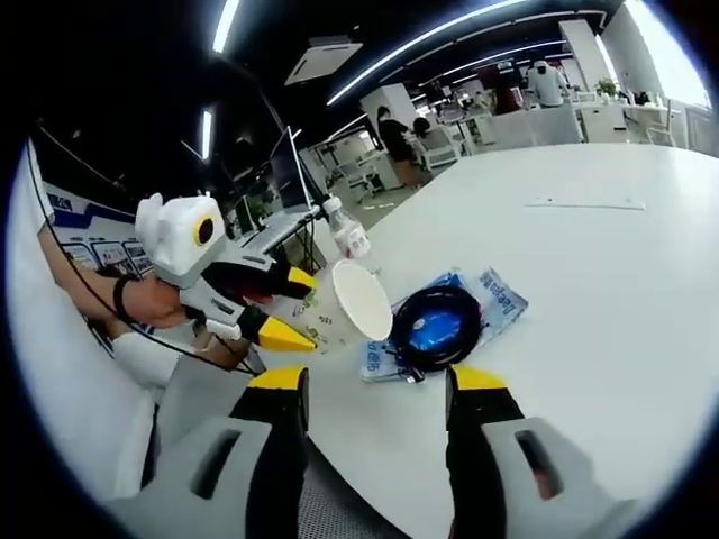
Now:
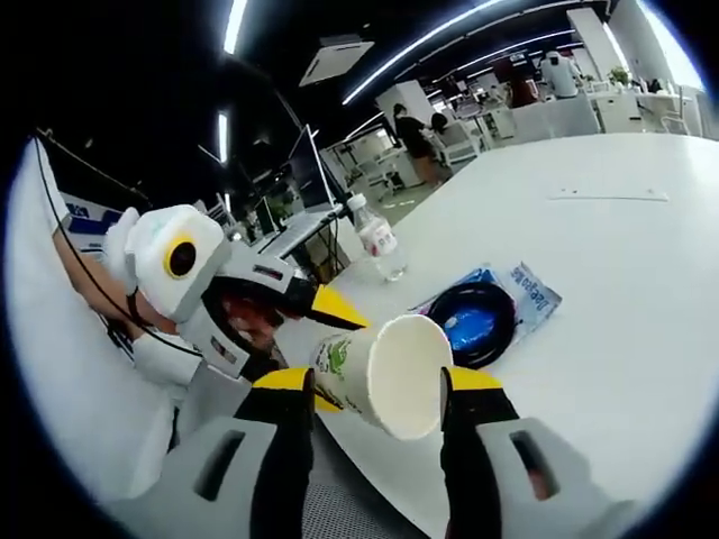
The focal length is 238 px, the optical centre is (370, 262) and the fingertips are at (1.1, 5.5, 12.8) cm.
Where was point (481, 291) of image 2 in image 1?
[449, 294]
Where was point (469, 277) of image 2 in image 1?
[438, 281]
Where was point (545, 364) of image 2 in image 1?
[510, 366]
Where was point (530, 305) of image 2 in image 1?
[497, 309]
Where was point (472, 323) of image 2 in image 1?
[439, 325]
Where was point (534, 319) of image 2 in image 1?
[500, 323]
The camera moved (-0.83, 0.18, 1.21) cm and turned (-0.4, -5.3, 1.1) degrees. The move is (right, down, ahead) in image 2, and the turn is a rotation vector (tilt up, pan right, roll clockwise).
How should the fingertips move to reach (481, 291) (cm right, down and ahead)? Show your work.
Same point in image 1: (449, 294)
Lens distortion: small
Without the rotation = (449, 294) rotated by (0.4, 5.3, -1.1) degrees = (475, 292)
Disparity in x = 475 - 481 = -6 px, too small to triangulate
Depth ~ 26.8 cm
Right of the camera ~ 13.6 cm
Down from the camera ~ 3.5 cm
Offset = (right, down, depth) - fingertips = (13.6, 3.5, 26.8) - (1.1, 5.5, 12.8) = (12.5, -2.0, 14.0) cm
If I closed now, would that point be between the fingertips? no
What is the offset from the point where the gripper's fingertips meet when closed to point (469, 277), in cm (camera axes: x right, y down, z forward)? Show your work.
Same point in image 1: (438, 281)
Lens distortion: small
Without the rotation = (438, 281) rotated by (0.4, 5.3, -1.1) degrees = (463, 278)
Disparity in x = 463 - 469 = -6 px, too small to triangulate
Depth ~ 32.3 cm
Right of the camera ~ 14.2 cm
Down from the camera ~ 2.2 cm
Offset = (right, down, depth) - fingertips = (14.2, 2.2, 32.3) - (1.1, 5.5, 12.8) = (13.1, -3.3, 19.5) cm
If I closed now, would that point be between the fingertips? no
